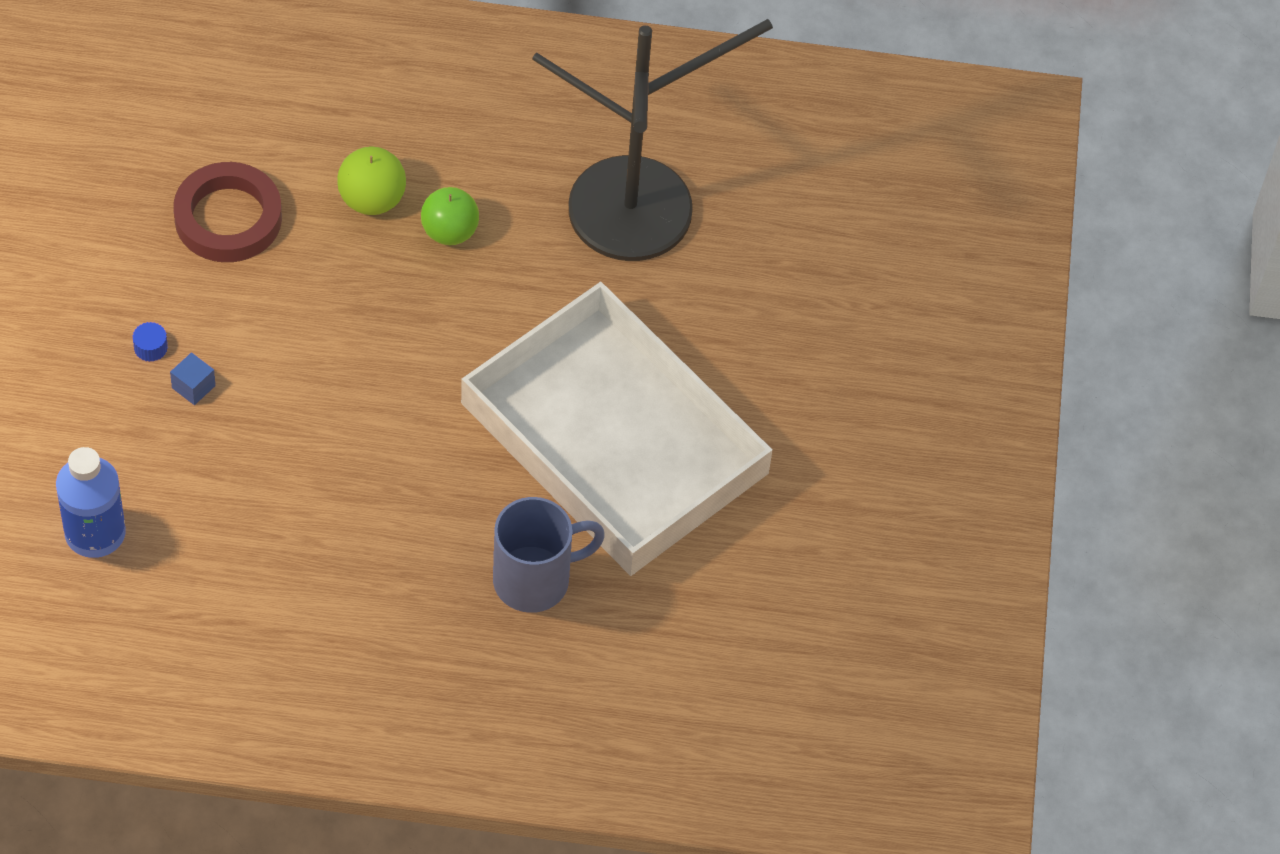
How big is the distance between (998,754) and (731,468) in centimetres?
40.7

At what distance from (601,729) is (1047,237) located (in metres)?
0.76

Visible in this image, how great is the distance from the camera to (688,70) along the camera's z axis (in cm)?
361.5

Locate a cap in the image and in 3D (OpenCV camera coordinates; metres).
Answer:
(150, 341), at (-0.502, -0.088, 3.649)

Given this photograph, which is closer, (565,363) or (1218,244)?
(565,363)

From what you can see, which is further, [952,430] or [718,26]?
[718,26]

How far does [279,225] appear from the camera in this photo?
3.75m

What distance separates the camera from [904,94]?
3892 mm

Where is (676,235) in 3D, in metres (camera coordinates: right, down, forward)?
(0.039, -0.202, 3.762)

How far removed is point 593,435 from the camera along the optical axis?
11.942 feet

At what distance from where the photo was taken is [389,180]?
12.224ft

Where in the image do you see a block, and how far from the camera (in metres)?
(192,378), 3.617 metres

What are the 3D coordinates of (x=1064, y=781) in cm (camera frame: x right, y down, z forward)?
(52.6, 43.9, 440.7)

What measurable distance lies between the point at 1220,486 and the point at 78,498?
1.76 metres

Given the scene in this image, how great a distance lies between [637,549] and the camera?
352.2 centimetres

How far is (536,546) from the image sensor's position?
356.5cm

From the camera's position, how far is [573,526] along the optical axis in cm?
348.8

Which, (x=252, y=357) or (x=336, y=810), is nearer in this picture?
(x=336, y=810)

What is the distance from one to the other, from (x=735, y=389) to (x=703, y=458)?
0.09 metres
